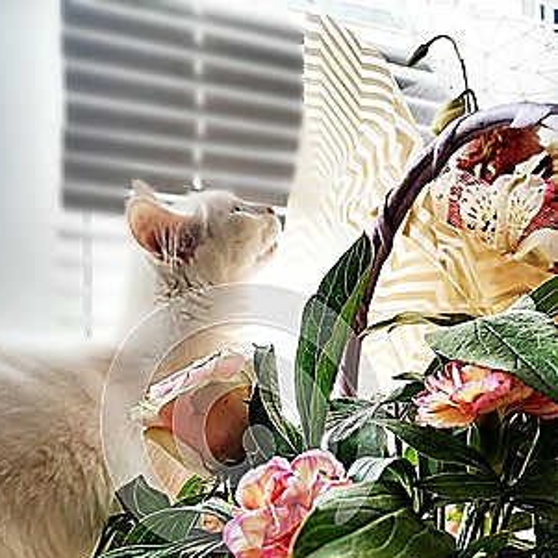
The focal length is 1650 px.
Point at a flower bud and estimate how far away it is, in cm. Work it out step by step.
Location: (201, 412)
Edge pixels: (169, 453), (243, 356)
Size in the image = √((243 − 169)² + (453 − 356)²) = 122 px
True size ≈ 5.0 cm
Distance from the camera = focal length × true size / size in the image = 1650 × 5.0 / 122 = 67.6 cm
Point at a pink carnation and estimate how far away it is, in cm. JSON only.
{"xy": [279, 529], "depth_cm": 59.5}
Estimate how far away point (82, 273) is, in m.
0.911
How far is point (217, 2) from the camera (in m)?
0.972
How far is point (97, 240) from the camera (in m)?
0.915
